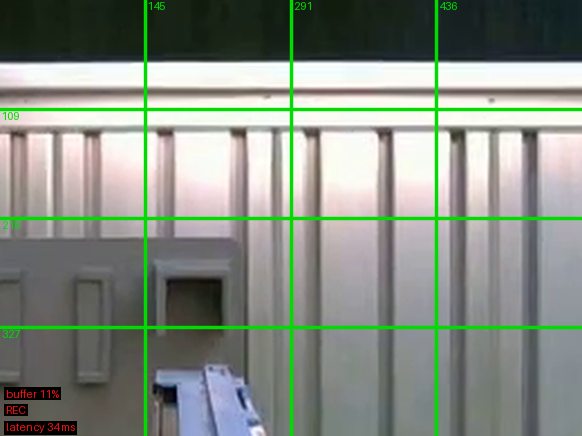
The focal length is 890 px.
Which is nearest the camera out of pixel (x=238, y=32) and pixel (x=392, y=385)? Pixel (x=392, y=385)
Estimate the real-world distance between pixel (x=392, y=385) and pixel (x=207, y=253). 12.5 cm
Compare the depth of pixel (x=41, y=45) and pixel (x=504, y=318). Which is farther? Pixel (x=41, y=45)
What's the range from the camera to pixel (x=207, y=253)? 46.8 cm
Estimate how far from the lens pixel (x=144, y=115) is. 47.0 cm
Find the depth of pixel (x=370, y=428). 49.2 cm
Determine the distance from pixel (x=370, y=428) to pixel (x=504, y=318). 9.4 cm
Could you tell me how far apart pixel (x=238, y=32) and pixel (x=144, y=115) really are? 85.1 cm
